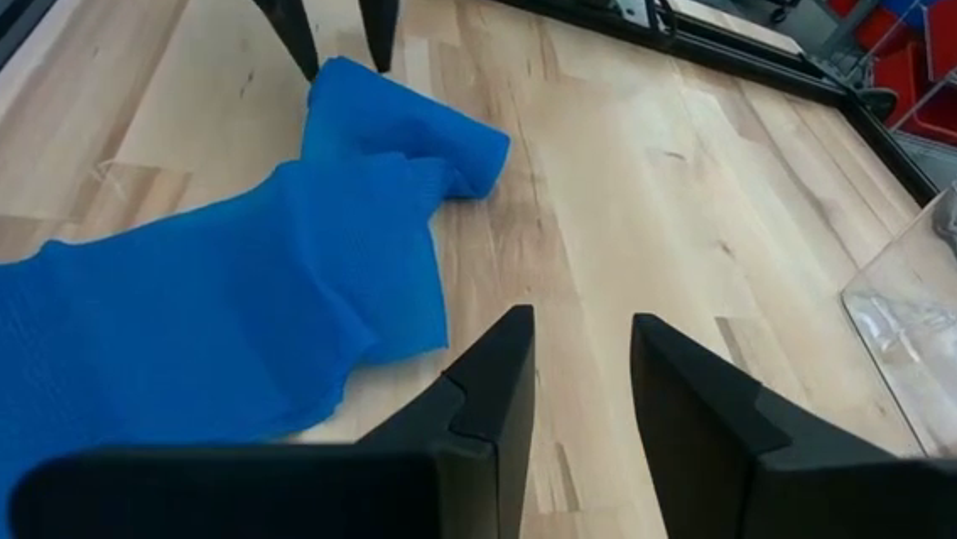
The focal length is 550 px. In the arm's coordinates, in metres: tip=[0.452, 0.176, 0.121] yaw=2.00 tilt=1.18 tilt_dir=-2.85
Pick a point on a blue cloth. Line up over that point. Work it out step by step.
Blue cloth: pixel (184, 330)
Going straight down, the gripper lands at: (453, 532)
Offset right in the image ≈ -0.108 m
Offset up in the image ≈ 0.052 m
Image right, in the arm's axes = (cos(yaw), sin(yaw)) = (cos(2.00), sin(2.00)) = (-0.416, 0.909)
Image up, in the arm's axes = (-sin(yaw), cos(yaw)) = (-0.909, -0.416)
Move = offset right × image right + offset up × image up = -0.108 × (-0.416, 0.909) + 0.052 × (-0.909, -0.416) = (-0.002, -0.120) m
New position = tip + move = (0.452, 0.176) + (-0.002, -0.120) = (0.450, 0.056) m
Length of the move = √((-0.002)² + (-0.120)²) = 0.120 m
Already lined up (within 0.02 m)? 0.120 ≥ 0.02, so no
